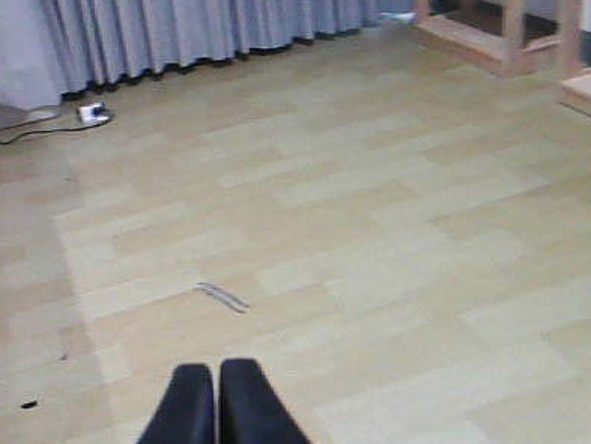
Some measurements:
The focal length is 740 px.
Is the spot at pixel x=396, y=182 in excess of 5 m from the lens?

No.

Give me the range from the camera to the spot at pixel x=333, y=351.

Approx. 157.8 cm.

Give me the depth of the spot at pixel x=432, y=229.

Approx. 197.1 cm.

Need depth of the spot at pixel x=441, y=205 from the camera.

Approx. 208.0 cm.

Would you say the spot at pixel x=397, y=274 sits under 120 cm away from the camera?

No.

